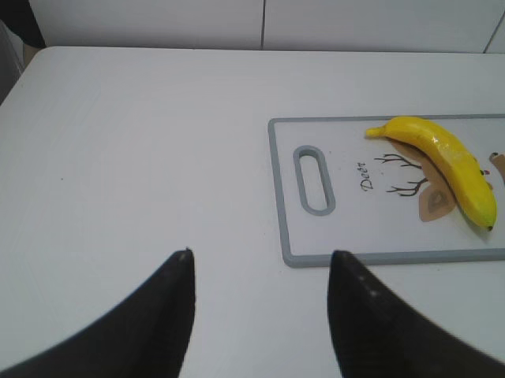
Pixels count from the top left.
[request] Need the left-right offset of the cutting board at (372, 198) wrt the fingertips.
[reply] Roughly 13.5 centimetres right for the cutting board at (372, 198).
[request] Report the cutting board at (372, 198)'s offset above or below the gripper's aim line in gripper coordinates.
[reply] For the arm to point straight at the cutting board at (372, 198), its up/down shift in the gripper's frame is 11.0 centimetres down.
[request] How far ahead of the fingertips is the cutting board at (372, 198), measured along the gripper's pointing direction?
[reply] Close to 31.7 centimetres.
